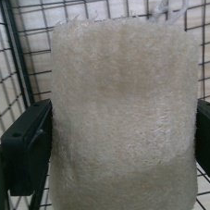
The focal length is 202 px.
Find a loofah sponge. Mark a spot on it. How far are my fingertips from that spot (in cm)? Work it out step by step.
Where the fingertips would meet: pixel (118, 112), depth ≈ 11.4 cm
Loofah sponge: pixel (124, 117), depth ≈ 7.1 cm
Ahead = object depth - fingertip depth = 7.1 - 11.4 = -4.3 cm
Right of the fingertips ≈ -0.1 cm
Down from the fingertips ≈ -0.1 cm
Total distance = sqrt(ahead^2 + right^2 + down^2) = sqrt((-4.3)^2 + (-0.1)^2 + (-0.1)^2) = 4.3 cm
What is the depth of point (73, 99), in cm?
7.4
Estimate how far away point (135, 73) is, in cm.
6.9
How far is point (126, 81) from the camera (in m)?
0.070
